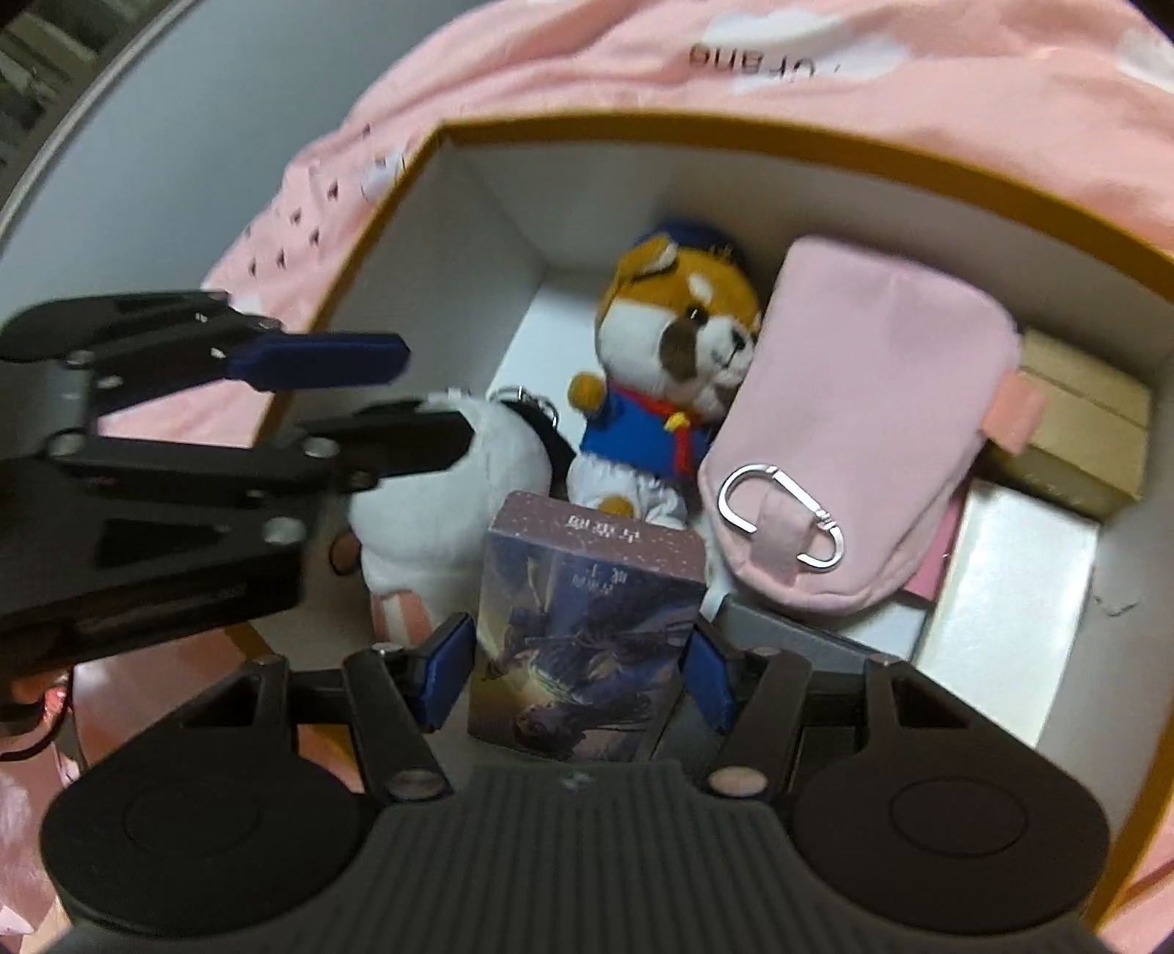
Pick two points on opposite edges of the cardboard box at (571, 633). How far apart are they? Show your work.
Physical span ≈ 4.5 cm
Edge pixels: (479, 611), (678, 659)
Span in pixels = √((678 - 479)² + (659 - 611)²) = 205 px
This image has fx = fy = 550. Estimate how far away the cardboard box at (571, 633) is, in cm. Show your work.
Distance = focal length × physical span / span in pixels = 550 × 4.5 / 205 = 12.1 cm
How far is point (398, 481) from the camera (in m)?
0.19
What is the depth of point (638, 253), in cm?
18.1
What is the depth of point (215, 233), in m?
1.03
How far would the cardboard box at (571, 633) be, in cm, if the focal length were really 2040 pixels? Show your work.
Distance = focal length × physical span / span in pixels = 2040 × 4.5 / 205 = 44.8 cm
